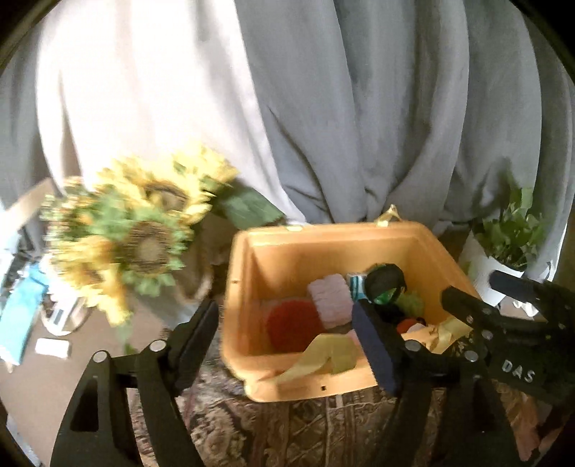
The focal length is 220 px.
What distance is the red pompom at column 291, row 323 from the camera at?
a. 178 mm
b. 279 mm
b
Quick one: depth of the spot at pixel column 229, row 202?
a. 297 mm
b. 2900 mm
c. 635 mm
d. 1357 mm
a
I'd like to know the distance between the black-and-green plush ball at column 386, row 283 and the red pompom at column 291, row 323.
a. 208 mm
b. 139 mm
b
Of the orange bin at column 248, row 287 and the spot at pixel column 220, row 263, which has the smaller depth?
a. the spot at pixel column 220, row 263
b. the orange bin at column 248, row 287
b
